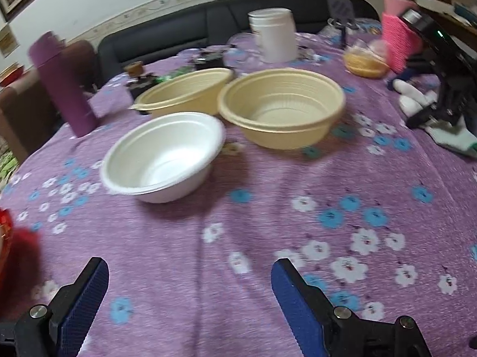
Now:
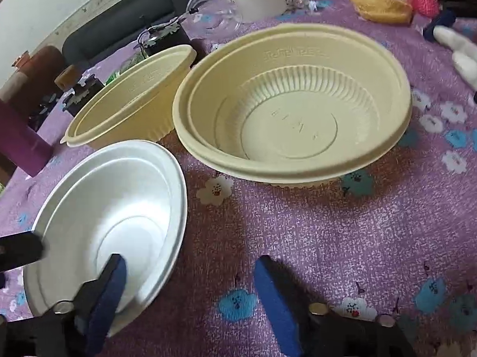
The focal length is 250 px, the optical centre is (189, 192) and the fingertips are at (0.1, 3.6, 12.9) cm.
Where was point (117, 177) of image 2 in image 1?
[176, 132]
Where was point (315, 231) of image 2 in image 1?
[286, 168]
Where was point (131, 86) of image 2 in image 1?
[184, 86]
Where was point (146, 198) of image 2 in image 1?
[191, 146]
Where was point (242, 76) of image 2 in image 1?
[259, 93]
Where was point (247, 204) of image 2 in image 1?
[250, 155]
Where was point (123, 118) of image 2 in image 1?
[180, 101]
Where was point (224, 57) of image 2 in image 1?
[251, 80]
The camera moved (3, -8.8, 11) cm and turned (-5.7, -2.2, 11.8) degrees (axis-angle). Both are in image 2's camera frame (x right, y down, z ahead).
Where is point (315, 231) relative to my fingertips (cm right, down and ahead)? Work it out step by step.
In image 1: (286, 168)
Lens distortion: too large to triangulate
Depth by eye ≈ 11.7 cm
Right of the camera ≈ 6.6 cm
Down from the camera ≈ 2.0 cm
Offset = (right, down, depth) − fingertips = (6.6, 2.0, 11.7) − (0.1, 3.6, 12.9) = (6.5, -1.6, -1.2) cm
Between the fingers? no
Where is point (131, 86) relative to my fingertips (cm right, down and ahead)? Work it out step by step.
In image 1: (184, 86)
Lens distortion: too large to triangulate
Depth by eye ≈ 26.5 cm
Right of the camera ≈ -6.6 cm
Down from the camera ≈ -12.3 cm
Offset = (right, down, depth) − fingertips = (-6.6, -12.3, 26.5) − (0.1, 3.6, 12.9) = (-6.7, -15.9, 13.6) cm
Between the fingers? no
